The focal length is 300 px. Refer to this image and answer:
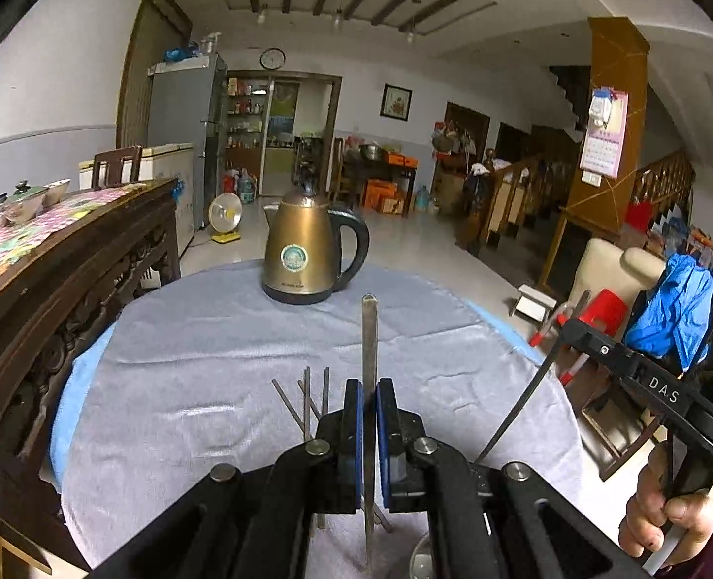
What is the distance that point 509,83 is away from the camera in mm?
3989

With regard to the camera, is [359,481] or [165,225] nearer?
[359,481]

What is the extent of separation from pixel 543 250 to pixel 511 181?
0.891m

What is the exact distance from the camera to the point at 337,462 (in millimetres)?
73

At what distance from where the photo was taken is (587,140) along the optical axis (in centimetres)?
155.6

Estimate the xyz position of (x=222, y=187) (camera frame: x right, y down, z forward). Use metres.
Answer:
(-1.724, -1.336, 3.476)

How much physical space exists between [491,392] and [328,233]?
0.421 metres

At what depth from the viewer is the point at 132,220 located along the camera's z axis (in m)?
0.553

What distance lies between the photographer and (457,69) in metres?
3.934

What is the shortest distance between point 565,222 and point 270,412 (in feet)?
7.929

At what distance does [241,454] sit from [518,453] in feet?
1.203

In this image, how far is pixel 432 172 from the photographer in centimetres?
481.2

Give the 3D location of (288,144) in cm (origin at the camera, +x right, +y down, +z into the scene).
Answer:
(-110.3, -235.4, 441.1)

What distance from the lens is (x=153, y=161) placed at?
128.9 centimetres

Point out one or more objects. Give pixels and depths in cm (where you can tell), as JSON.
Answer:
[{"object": "red stool", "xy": [606, 312], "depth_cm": 131.2}, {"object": "bronze electric kettle", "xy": [308, 253], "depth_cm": 57.2}, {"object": "metal chopstick", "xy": [368, 337]}, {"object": "grey cloth", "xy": [192, 376], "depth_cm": 38.6}, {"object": "blue bag", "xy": [675, 307]}, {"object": "round metal holder", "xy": [414, 578]}]

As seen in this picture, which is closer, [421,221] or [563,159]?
[563,159]

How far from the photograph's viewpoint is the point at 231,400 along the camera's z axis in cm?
36.4

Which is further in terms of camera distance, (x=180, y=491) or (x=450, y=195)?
(x=450, y=195)
